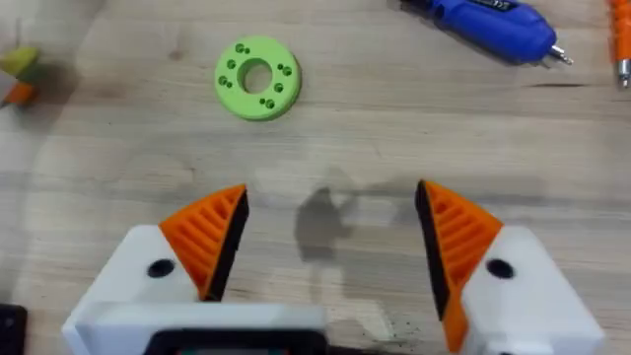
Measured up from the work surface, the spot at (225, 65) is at 21 mm.
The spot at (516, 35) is 39 mm above the work surface.
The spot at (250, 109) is 20 mm above the work surface.
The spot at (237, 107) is 20 mm above the work surface.
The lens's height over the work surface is 382 mm.
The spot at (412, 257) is 0 mm above the work surface.
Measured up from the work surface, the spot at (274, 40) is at 19 mm.
